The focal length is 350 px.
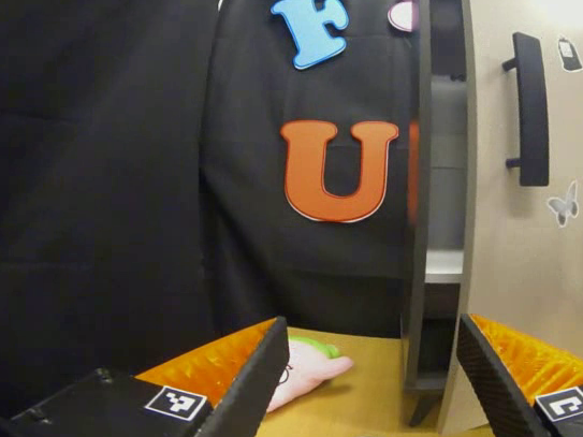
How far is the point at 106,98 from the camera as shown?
74.6 centimetres

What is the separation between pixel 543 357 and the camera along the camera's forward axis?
9.0 centimetres

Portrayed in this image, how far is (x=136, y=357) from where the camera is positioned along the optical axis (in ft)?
2.83

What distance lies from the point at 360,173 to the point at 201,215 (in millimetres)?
496

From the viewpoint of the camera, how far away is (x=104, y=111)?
749 millimetres

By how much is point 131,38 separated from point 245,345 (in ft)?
3.12

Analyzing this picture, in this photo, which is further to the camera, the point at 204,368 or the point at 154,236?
the point at 154,236

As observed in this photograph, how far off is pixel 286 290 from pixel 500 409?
0.92 m

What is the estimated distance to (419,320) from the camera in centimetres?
40.1

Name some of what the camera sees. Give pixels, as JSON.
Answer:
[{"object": "cabinet door", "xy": [559, 136]}]

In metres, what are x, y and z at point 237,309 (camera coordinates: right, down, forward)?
(-0.181, 0.327, 1.054)

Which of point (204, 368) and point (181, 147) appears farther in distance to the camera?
point (181, 147)

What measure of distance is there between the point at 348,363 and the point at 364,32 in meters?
0.98

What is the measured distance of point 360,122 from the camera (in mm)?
872

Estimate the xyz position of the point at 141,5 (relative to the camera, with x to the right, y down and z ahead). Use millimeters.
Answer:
(-479, -625, 726)

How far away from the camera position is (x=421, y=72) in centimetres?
36.4

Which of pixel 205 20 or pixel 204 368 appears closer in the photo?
pixel 204 368

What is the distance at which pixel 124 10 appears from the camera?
2.260 feet
